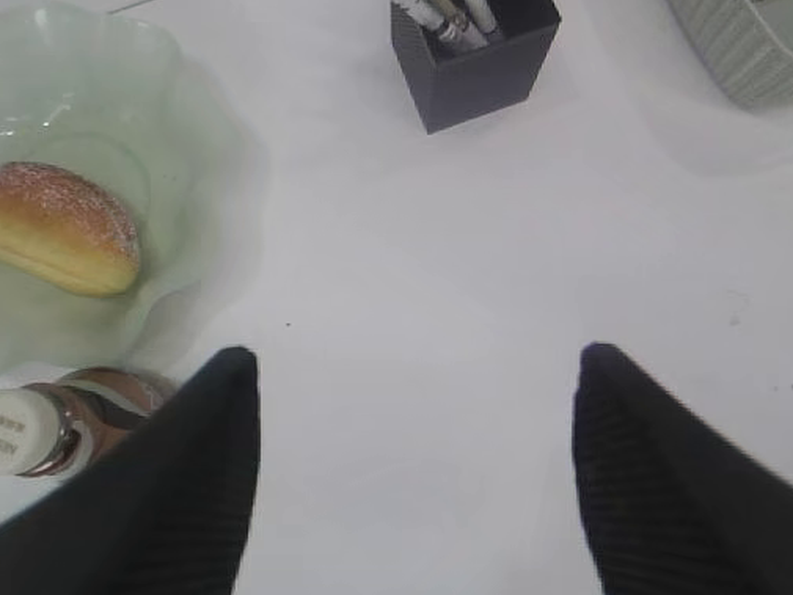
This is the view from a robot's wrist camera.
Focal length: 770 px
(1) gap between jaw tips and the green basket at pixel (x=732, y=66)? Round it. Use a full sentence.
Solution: Measured from the fingertips, the green basket at pixel (x=732, y=66) is 41 centimetres away.
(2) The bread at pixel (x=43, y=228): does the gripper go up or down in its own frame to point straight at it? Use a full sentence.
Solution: In the end effector's frame, pointing straight at the bread at pixel (x=43, y=228) requires the gripper to move down.
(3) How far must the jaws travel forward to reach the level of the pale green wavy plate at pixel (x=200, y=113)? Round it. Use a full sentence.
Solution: The approach depth from the fingertips to the pale green wavy plate at pixel (x=200, y=113) is about 35 centimetres.
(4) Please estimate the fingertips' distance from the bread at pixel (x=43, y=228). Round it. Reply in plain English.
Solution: Distance from the fingertips to the bread at pixel (x=43, y=228): 36 centimetres.
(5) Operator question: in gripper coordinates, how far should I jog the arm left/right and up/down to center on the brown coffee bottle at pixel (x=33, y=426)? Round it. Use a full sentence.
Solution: In gripper coordinates, pointing the fingers straight at the brown coffee bottle at pixel (x=33, y=426) calls for a shift of 14 centimetres to the left and 11 centimetres down.
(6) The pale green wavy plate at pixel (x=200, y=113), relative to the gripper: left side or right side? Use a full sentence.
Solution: Compared with the jaws, the pale green wavy plate at pixel (x=200, y=113) is off to the left.
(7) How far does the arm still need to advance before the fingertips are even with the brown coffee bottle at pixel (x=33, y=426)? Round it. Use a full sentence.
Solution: The approach depth from the fingertips to the brown coffee bottle at pixel (x=33, y=426) is about 14 centimetres.
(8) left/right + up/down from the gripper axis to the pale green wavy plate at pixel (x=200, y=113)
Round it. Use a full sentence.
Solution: The alignment correction needed for the pale green wavy plate at pixel (x=200, y=113) in the gripper's own frame is 13 centimetres to the left and 5 centimetres down.
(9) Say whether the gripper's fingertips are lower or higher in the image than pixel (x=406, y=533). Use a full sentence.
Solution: The gripper's fingertips are higher in the image.
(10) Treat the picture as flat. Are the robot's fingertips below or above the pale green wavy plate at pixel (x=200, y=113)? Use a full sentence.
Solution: The robot's fingertips appear below the pale green wavy plate at pixel (x=200, y=113) in the picture.
